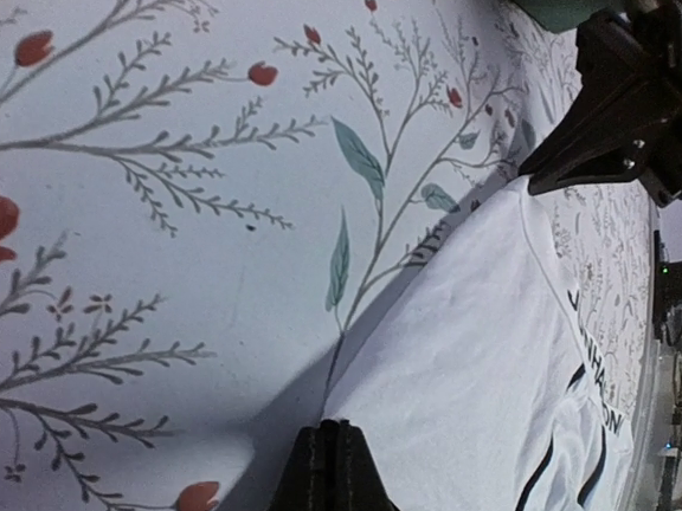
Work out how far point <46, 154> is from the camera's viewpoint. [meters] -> approx. 0.067 m
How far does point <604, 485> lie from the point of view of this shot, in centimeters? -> approx. 25.3 cm
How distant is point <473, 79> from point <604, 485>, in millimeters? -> approx. 330 mm
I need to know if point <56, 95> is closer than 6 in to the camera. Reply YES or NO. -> YES
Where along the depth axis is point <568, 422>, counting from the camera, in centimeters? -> approx. 20.2 cm
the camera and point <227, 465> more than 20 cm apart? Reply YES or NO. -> NO
